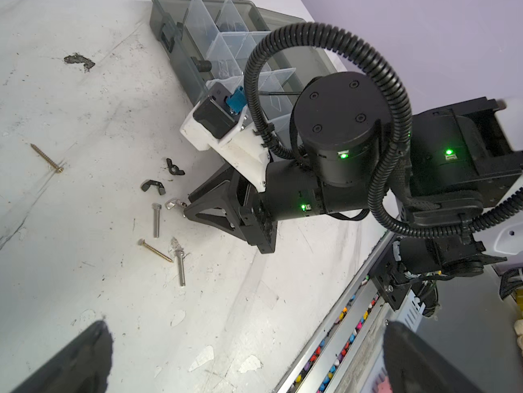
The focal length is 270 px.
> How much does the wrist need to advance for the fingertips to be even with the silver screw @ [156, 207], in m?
About 0.211 m.
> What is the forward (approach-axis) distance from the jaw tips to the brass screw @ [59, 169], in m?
About 0.199 m.
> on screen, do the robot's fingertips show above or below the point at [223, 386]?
Above.
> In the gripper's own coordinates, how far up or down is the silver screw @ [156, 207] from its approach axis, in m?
Down 0.079 m.
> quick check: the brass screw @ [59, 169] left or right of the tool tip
Left.
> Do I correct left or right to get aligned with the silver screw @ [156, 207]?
Left.
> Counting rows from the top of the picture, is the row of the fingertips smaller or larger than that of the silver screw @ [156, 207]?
Larger.
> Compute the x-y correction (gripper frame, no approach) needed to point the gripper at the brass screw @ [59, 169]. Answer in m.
Left 0.194 m and down 0.029 m.
